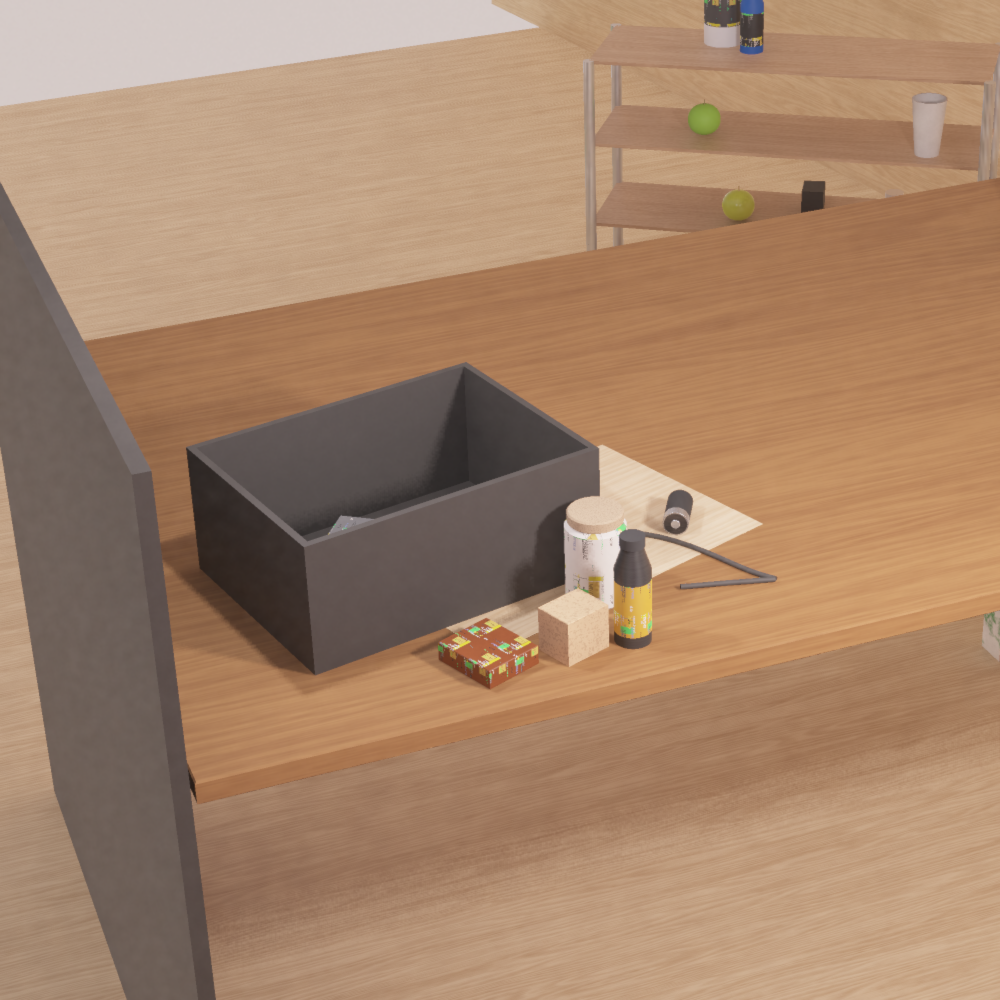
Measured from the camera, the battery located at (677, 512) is 286 cm away.
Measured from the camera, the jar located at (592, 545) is 268 cm away.
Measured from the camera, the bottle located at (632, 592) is 261 cm away.
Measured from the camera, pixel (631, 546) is 259 cm away.
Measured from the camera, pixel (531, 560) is 274 cm away.
